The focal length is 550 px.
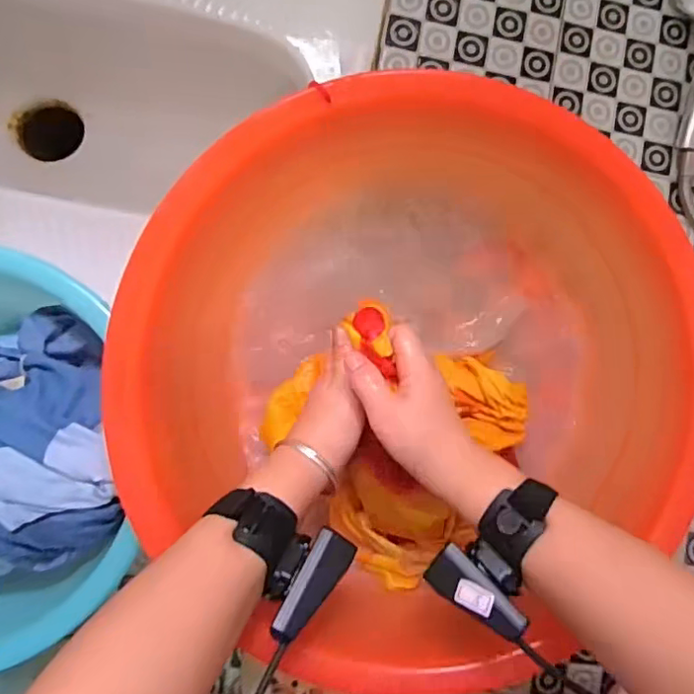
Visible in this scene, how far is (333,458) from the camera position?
0.397 metres

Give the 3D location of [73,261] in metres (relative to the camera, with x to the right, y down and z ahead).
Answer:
(-0.268, -0.093, 0.603)

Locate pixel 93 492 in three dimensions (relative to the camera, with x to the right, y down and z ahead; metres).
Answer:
(-0.179, 0.102, 0.453)

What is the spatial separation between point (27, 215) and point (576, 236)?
52.9 cm

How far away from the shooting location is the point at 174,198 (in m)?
0.405

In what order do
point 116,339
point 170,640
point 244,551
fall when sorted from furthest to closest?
1. point 116,339
2. point 244,551
3. point 170,640

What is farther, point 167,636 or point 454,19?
point 454,19

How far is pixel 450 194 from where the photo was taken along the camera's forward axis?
50.0 cm

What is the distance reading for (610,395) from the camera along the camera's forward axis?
49.6 cm

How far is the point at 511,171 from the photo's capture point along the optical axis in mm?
475

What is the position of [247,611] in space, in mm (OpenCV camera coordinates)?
(-52, 150, 349)

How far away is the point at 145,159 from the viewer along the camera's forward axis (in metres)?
0.739

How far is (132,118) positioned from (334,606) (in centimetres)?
60.2

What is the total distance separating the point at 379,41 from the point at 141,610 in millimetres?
515

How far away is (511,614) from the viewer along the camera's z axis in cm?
34.5

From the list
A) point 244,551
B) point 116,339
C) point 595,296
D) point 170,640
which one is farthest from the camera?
point 595,296

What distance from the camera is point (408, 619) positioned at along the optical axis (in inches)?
19.40

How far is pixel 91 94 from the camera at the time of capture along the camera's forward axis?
26.91 inches

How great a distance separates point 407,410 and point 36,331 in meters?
0.303

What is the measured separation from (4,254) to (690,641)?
0.532 meters

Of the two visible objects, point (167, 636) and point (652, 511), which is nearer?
point (167, 636)

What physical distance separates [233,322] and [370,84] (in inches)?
9.20

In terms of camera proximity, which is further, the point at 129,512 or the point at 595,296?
the point at 595,296
